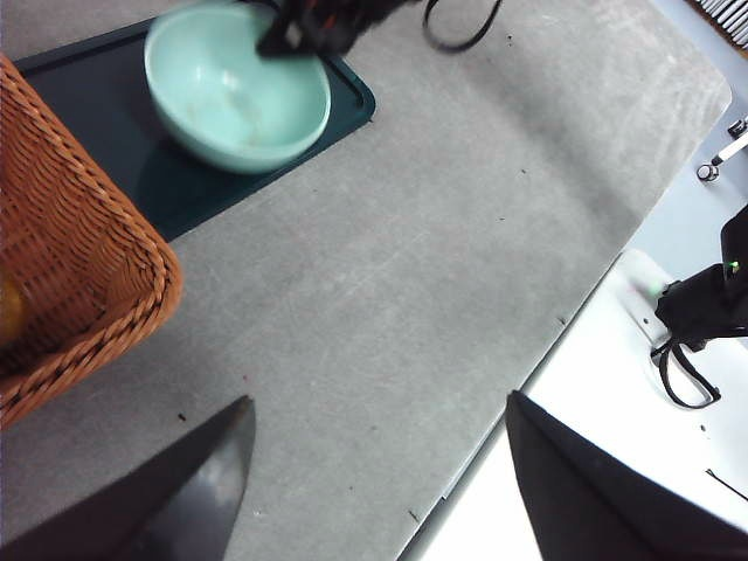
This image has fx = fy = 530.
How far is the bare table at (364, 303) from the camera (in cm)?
39.8
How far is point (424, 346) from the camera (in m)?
0.404
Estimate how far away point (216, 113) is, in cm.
40.5
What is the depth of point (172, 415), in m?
0.316
